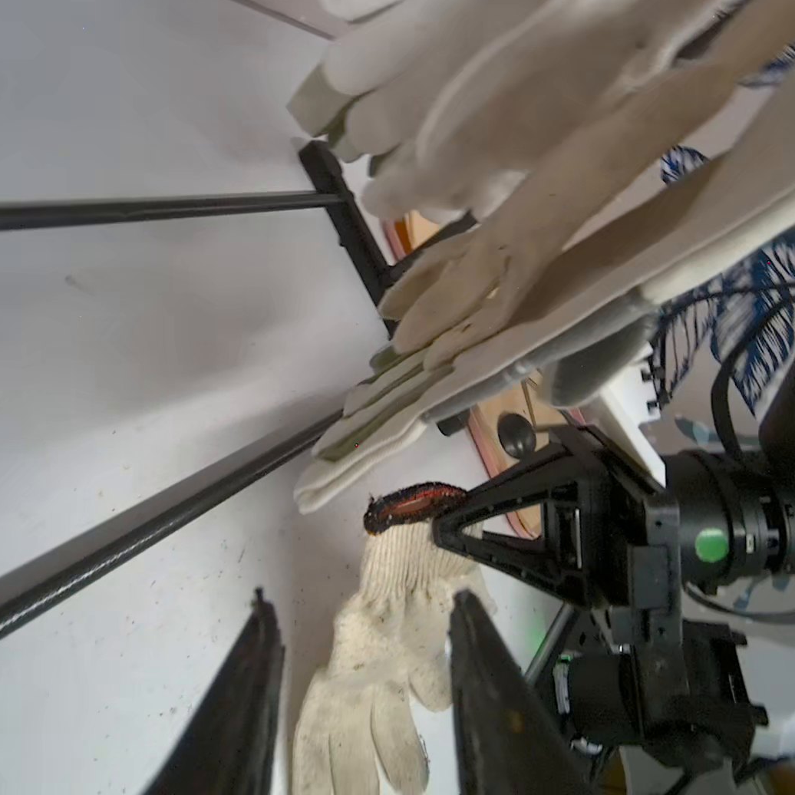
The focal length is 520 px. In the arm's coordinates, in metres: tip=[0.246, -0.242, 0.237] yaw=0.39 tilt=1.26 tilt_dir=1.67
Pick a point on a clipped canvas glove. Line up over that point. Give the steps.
Clipped canvas glove: pixel (388, 655)
Spot straight below the gripper: (22, 703)
Error right in the image ≈ 0.192 m
Error up in the image ≈ 0.030 m
Image right, in the arm's axes = (cos(yaw), sin(yaw)) = (cos(0.39), sin(0.39)) = (0.925, 0.380)
Image up, in the arm's axes = (-sin(yaw), cos(yaw)) = (-0.380, 0.925)
Move = error right · image right + error up · image up = 0.192 · (0.925, 0.380) + 0.030 · (-0.380, 0.925) = (0.166, 0.101) m
Goal = tip + move = (0.246, -0.242) + (0.166, 0.101) = (0.412, -0.141) m
Length of the move = √(0.166² + 0.101²) = 0.194 m
Lined up before moving (within 0.02 m)? 0.194 ≥ 0.02, so no
